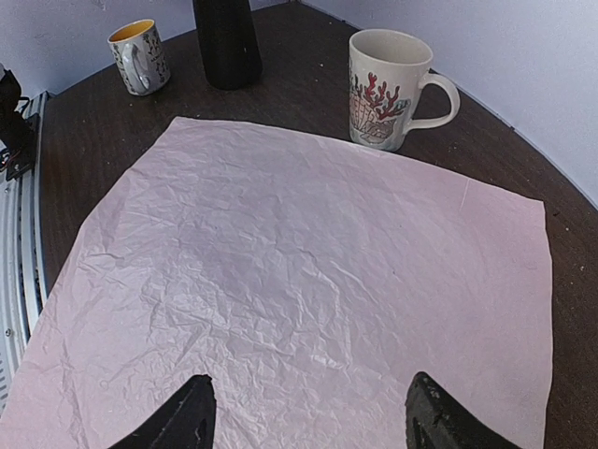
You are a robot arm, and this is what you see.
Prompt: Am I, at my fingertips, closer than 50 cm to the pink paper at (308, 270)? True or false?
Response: true

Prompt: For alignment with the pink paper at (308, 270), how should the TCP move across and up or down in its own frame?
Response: 0.2 cm right; 8.0 cm down

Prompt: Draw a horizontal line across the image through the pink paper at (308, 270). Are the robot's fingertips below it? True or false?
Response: true

